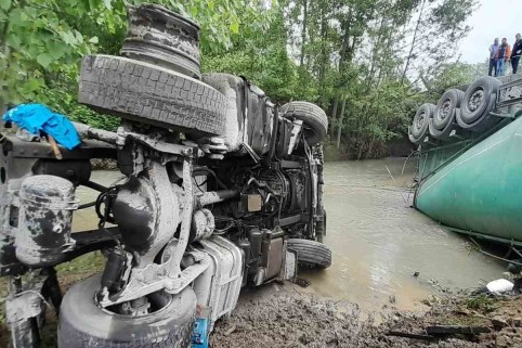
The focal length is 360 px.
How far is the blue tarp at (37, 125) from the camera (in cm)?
150.9
